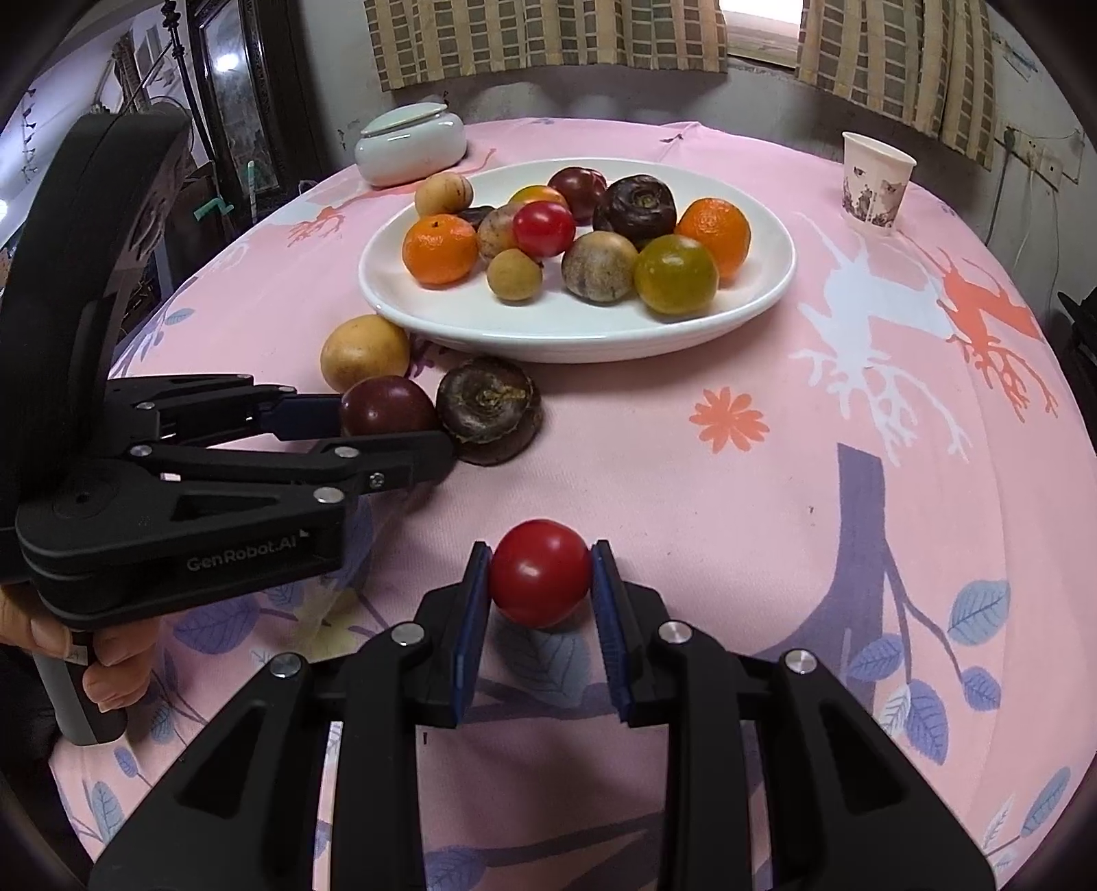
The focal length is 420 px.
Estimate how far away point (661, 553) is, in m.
0.13
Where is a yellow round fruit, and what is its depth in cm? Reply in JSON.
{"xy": [363, 347], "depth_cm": 17.4}
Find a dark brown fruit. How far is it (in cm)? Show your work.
Pixel: (489, 404)
Endpoints: (467, 361), (514, 456)
Size in pixels = √((514 − 467)² + (456 − 361)²) = 106 px
Actual size ≈ 4.2 cm
Distance from the camera = focal length × actual size ÷ size in pixels = 420 × 4.2 ÷ 106 = 16.6 cm
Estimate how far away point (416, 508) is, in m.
0.15
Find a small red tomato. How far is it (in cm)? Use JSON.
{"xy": [539, 576], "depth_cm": 10.6}
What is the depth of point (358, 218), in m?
0.34
